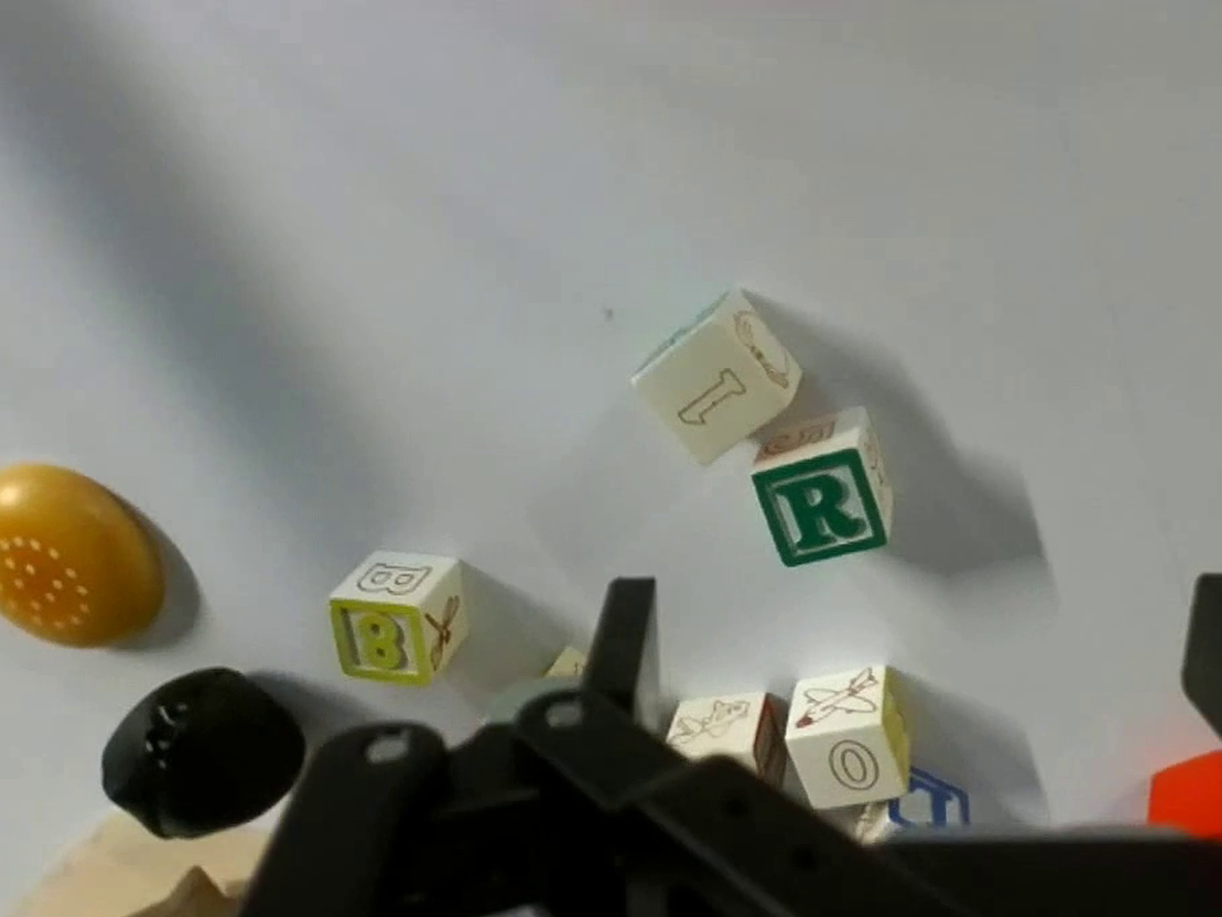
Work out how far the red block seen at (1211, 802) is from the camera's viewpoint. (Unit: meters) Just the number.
0.290
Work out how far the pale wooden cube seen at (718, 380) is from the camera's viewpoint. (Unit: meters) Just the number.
0.252
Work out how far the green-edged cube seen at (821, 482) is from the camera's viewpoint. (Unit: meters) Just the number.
0.254
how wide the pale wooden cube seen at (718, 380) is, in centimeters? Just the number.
3.7
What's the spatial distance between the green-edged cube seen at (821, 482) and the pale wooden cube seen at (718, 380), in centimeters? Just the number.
3.7
